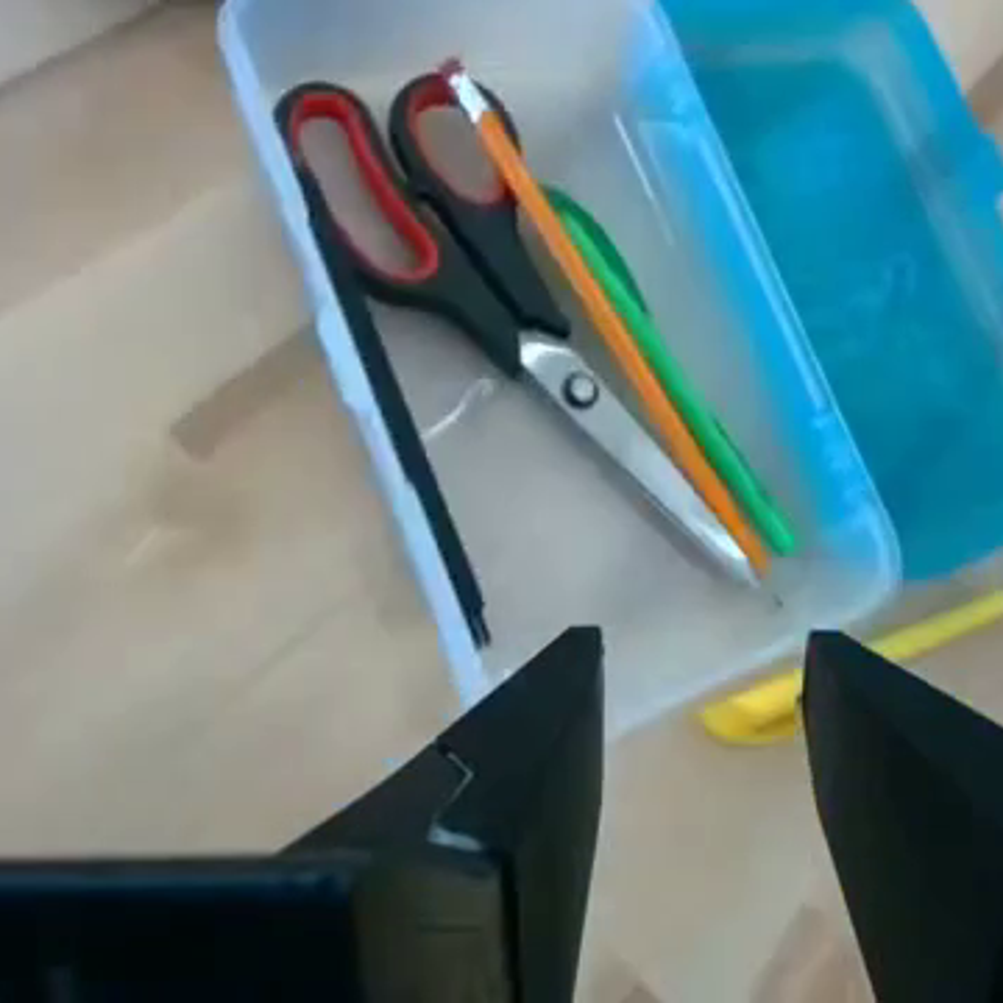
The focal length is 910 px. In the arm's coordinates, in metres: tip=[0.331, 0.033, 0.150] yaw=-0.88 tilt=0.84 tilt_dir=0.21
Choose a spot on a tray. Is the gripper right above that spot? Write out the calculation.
Tray: pixel (564, 597)
Where the gripper would land: (406, 770)
Error right in the picture ≈ 0.039 m
Error up in the picture ≈ 0.049 m
Picture right, in the arm's axes = (cos(yaw), sin(yaw)) = (cos(-0.88), sin(-0.88)) = (0.637, -0.771)
Picture up, in the arm's axes = (-sin(yaw), cos(yaw)) = (0.771, 0.637)
Move = error right × picture right + error up × picture up = 0.039 × (0.637, -0.771) + 0.049 × (0.771, 0.637) = (0.063, 0.001) m
New position = tip + move = (0.331, 0.033) + (0.063, 0.001) = (0.394, 0.034) m
Distance to move = √(0.063² + 0.001²) = 0.063 m
Lined up (within 0.02 m)? 0.063 ≥ 0.02, so no
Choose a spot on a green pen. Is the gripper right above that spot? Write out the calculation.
Green pen: pixel (686, 405)
Where the gripper would land: (406, 770)
Error right in the picture ≈ 0.071 m
Error up in the picture ≈ 0.109 m
Picture right, in the arm's axes = (cos(yaw), sin(yaw)) = (cos(-0.88), sin(-0.88)) = (0.637, -0.771)
Picture up, in the arm's axes = (-sin(yaw), cos(yaw)) = (0.771, 0.637)
Move = error right × picture right + error up × picture up = 0.071 × (0.637, -0.771) + 0.109 × (0.771, 0.637) = (0.129, 0.015) m
New position = tip + move = (0.331, 0.033) + (0.129, 0.015) = (0.460, 0.048) m
Distance to move = √(0.129² + 0.015²) = 0.130 m
Lined up (within 0.02 m)? 0.130 ≥ 0.02, so no
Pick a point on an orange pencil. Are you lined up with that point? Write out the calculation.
Orange pencil: pixel (611, 335)
Where the gripper would land: (406, 770)
Error right in the picture ≈ 0.045 m
Error up in the picture ≈ 0.126 m
Picture right, in the arm's axes = (cos(yaw), sin(yaw)) = (cos(-0.88), sin(-0.88)) = (0.637, -0.771)
Picture up, in the arm's axes = (-sin(yaw), cos(yaw)) = (0.771, 0.637)
Move = error right × picture right + error up × picture up = 0.045 × (0.637, -0.771) + 0.126 × (0.771, 0.637) = (0.126, 0.046) m
New position = tip + move = (0.331, 0.033) + (0.126, 0.046) = (0.457, 0.079) m
Distance to move = √(0.126² + 0.046²) = 0.134 m
Lined up (within 0.02 m)? 0.134 ≥ 0.02, so no
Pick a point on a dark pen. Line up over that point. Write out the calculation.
Dark pen: pixel (397, 419)
Where the gripper would land: (406, 770)
Error right in the picture ≈ -0.016 m
Error up in the picture ≈ 0.086 m
Picture right, in the arm's axes = (cos(yaw), sin(yaw)) = (cos(-0.88), sin(-0.88)) = (0.637, -0.771)
Picture up, in the arm's axes = (-sin(yaw), cos(yaw)) = (0.771, 0.637)
Move = error right × picture right + error up × picture up = -0.016 × (0.637, -0.771) + 0.086 × (0.771, 0.637) = (0.056, 0.067) m
New position = tip + move = (0.331, 0.033) + (0.056, 0.067) = (0.387, 0.100) m
Distance to move = √(0.056² + 0.067²) = 0.087 m
Lined up before the move (within 0.02 m)? 0.087 ≥ 0.02, so no
